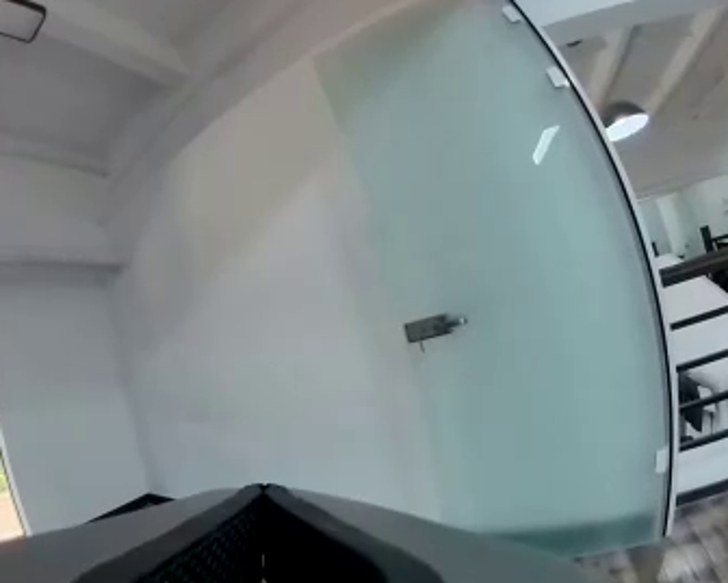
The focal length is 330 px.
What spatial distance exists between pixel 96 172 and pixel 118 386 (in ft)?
6.401

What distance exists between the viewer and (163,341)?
1.858m

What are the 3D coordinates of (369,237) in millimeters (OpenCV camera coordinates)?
(26, -231, 1428)

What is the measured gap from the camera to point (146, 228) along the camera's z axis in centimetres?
193.4

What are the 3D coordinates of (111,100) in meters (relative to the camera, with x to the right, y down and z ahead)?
(-1.866, -1.604, 1.920)

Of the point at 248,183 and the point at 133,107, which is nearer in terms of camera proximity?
the point at 248,183

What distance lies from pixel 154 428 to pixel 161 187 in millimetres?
1737

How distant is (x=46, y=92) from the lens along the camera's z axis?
1.473 meters

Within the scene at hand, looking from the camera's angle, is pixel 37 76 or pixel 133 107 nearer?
pixel 37 76

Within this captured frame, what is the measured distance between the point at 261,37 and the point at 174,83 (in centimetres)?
78.2

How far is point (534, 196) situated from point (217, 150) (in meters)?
1.605

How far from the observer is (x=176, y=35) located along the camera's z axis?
181.1 cm

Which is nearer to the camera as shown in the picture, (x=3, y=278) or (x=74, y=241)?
(x=3, y=278)

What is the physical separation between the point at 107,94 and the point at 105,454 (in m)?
2.826

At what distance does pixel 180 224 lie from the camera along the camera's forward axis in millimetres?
1816

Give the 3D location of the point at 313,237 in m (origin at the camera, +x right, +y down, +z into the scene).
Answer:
(-0.229, -0.254, 1.513)

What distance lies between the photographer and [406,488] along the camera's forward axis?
133.7 centimetres

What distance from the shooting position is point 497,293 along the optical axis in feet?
3.927

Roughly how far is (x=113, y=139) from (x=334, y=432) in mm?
3008

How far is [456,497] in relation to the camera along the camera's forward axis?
47.63 inches

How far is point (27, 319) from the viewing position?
149.7 cm
